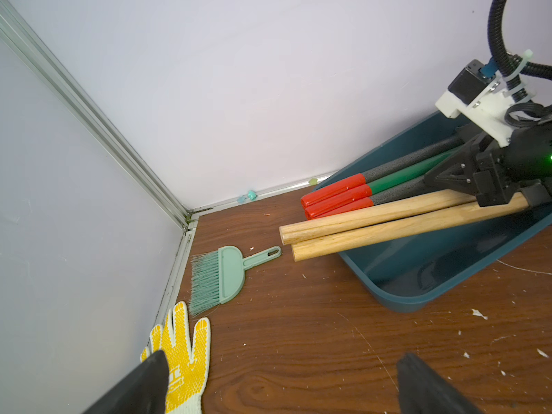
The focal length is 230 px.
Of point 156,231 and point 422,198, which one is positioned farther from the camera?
point 156,231

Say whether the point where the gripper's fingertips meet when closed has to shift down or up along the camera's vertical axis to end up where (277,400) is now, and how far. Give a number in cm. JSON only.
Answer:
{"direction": "down", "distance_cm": 17.9}

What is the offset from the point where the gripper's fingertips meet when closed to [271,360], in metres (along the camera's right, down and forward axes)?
(-0.008, 0.150, 0.232)

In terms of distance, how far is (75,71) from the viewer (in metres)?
0.419

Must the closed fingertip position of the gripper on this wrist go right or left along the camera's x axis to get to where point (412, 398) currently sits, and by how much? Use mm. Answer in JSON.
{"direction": "right", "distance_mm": 44}

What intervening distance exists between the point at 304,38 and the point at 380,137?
23.3cm

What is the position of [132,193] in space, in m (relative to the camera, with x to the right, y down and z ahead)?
(-0.303, -0.024, 0.501)

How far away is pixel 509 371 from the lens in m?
0.236

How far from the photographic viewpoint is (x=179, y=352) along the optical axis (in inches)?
14.61

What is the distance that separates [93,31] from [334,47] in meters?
0.376

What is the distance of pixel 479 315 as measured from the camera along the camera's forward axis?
0.278 metres

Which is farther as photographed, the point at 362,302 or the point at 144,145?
the point at 144,145

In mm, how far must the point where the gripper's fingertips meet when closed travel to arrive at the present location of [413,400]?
48

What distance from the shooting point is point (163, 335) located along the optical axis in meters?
0.404

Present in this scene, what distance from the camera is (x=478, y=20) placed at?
1.196ft

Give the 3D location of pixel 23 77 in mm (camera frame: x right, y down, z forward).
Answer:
(-376, -180, 368)

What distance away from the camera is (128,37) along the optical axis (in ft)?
1.276

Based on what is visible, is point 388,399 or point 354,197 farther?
point 354,197

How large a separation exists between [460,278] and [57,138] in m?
0.601

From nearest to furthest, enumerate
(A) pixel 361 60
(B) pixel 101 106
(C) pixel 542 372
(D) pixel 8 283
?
(C) pixel 542 372 < (D) pixel 8 283 < (A) pixel 361 60 < (B) pixel 101 106

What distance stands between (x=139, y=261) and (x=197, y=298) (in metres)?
0.154

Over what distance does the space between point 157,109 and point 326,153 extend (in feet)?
1.151

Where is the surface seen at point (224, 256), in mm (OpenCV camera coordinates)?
(-106, 98, 474)

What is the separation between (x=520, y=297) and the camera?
277 mm

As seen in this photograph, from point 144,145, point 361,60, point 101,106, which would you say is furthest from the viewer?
point 144,145

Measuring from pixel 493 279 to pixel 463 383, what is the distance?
0.444 feet

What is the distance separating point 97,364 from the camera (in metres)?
0.356
